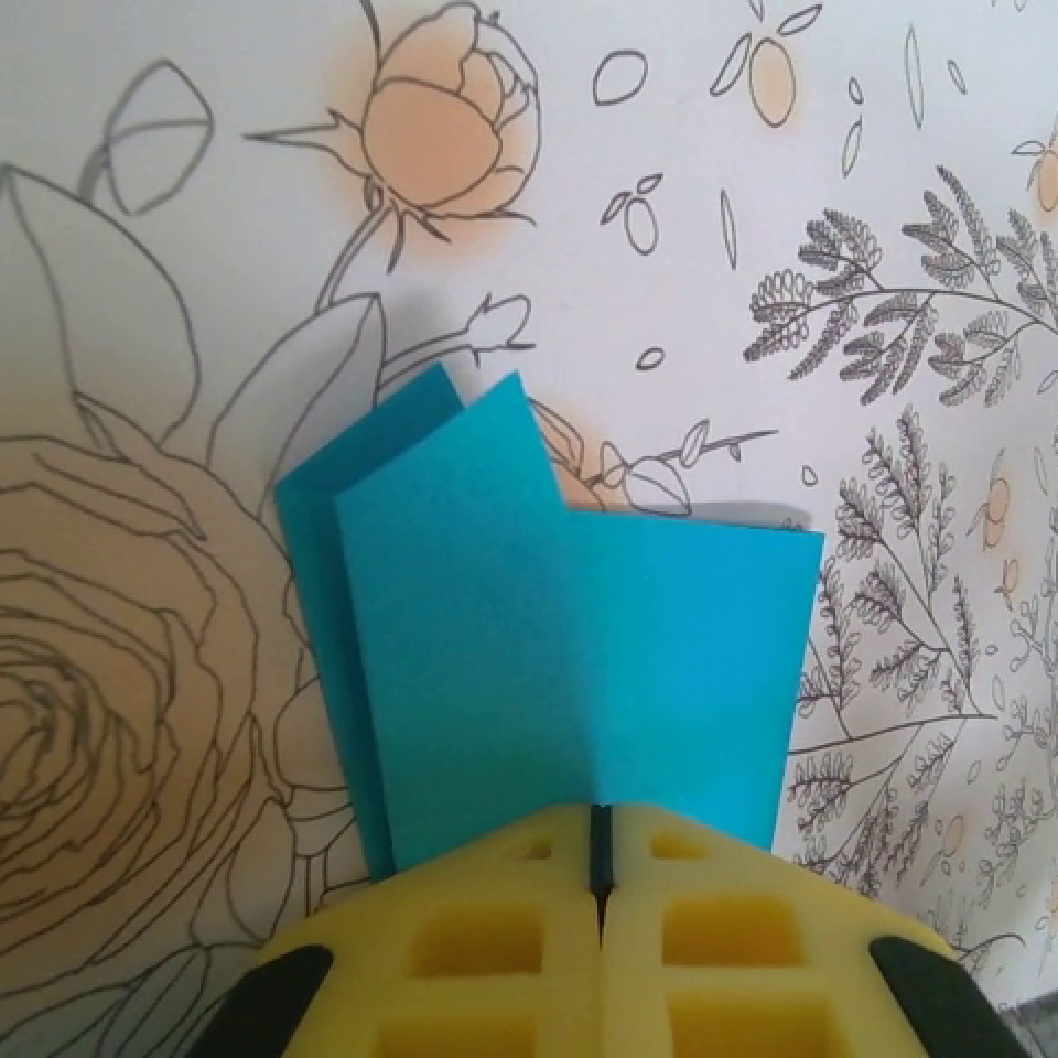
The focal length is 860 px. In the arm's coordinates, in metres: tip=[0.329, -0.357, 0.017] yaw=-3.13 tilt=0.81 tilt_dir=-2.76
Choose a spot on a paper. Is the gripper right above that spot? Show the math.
Paper: at (554, 618)
Spot straight below the gripper: (579, 834)
Offset right in the image ~ -0.006 m
Offset up in the image ~ 0.027 m
Image right, in the arm's axes = (cos(yaw), sin(yaw)) = (cos(-3.13), sin(-3.13)) = (-1.000, -0.012)
Image up, in the arm's axes = (-sin(yaw), cos(yaw)) = (0.012, -1.000)
Move = offset right * image right + offset up * image up = -0.006 * (-1.000, -0.012) + 0.027 * (0.012, -1.000) = (0.006, -0.027) m
Goal = tip + move = (0.329, -0.357) + (0.006, -0.027) = (0.335, -0.384) m
Length of the move = sqrt(0.006**2 + (-0.027)**2) = 0.028 m
Lined up (within 0.02 m)? 0.028 >= 0.02, so no
